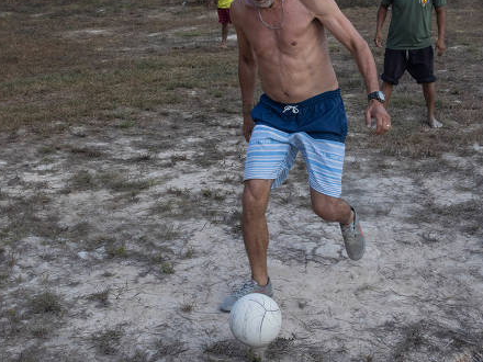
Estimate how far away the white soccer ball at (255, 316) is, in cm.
338.1
